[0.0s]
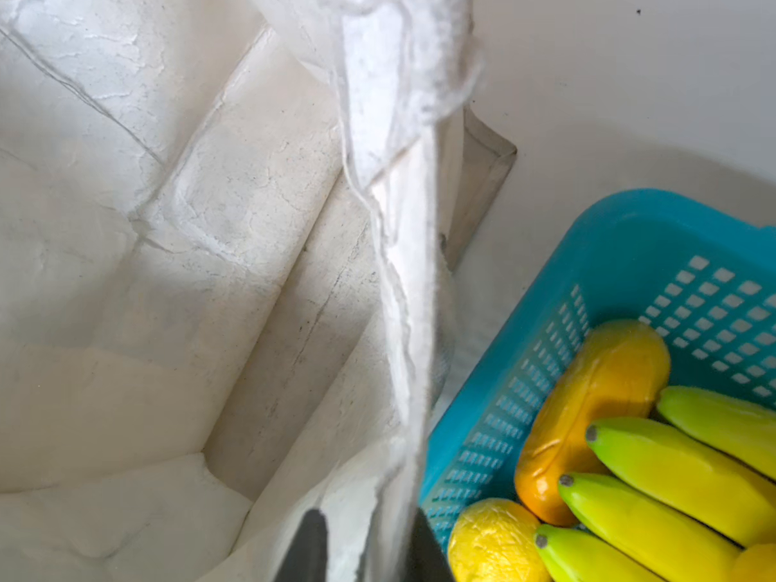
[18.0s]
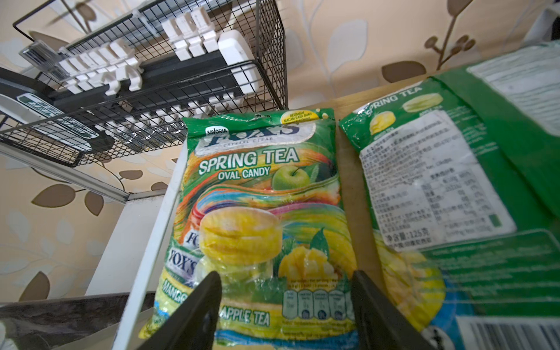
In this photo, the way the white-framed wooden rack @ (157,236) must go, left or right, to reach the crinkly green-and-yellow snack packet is right.
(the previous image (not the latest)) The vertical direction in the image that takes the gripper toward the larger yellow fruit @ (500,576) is down.
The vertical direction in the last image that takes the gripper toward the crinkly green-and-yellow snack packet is up.
